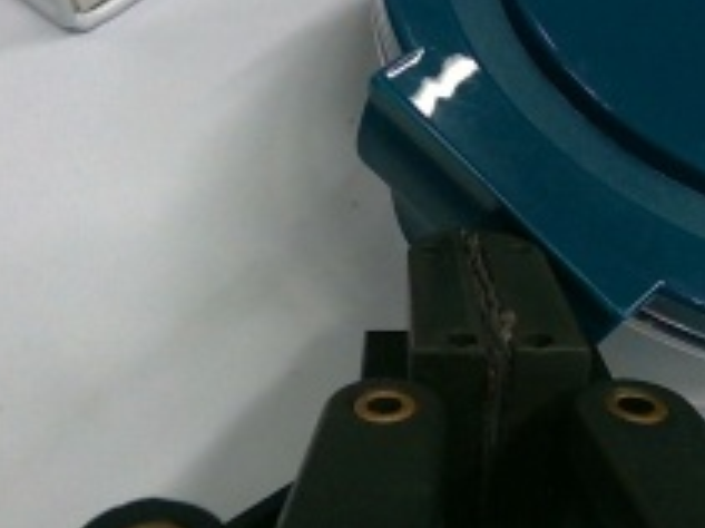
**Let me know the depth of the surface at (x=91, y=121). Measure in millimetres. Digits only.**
187

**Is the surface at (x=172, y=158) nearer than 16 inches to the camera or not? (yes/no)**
yes

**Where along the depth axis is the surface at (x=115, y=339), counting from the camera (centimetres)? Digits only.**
15.8

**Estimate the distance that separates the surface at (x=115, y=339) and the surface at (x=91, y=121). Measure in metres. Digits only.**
0.061

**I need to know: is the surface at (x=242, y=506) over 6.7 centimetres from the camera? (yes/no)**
yes

